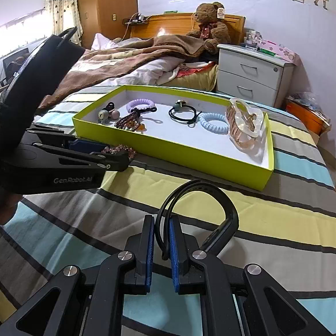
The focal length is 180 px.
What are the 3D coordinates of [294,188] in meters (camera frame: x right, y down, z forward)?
(0.160, 0.024, 0.182)

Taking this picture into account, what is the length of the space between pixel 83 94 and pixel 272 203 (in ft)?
1.519

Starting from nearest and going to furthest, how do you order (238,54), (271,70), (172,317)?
1. (172,317)
2. (271,70)
3. (238,54)

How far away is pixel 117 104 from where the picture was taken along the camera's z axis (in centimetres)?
32.0

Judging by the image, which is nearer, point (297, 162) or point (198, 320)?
point (198, 320)

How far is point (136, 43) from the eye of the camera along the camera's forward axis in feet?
3.694

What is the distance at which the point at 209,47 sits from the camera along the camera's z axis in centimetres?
88.8

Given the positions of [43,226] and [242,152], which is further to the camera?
[242,152]

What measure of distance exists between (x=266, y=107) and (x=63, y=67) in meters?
0.401

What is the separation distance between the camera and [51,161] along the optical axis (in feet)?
0.323

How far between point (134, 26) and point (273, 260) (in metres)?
2.408

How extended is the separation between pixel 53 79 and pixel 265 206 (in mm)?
214

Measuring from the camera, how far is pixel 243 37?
0.964m

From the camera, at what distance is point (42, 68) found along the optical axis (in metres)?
0.072

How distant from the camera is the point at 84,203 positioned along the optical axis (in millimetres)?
168

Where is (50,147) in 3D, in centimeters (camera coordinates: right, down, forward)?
(-9.1, -1.7, 11.6)

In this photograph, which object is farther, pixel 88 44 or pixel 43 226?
pixel 88 44

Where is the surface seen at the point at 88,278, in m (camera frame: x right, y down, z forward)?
(-0.034, 0.048, 0.060)

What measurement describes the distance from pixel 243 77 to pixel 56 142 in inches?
38.96

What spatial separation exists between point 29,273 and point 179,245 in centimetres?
14.9

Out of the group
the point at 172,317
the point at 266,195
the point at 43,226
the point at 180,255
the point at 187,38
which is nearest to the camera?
the point at 180,255

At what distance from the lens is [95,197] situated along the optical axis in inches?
6.83

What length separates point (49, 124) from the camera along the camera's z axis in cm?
29.2
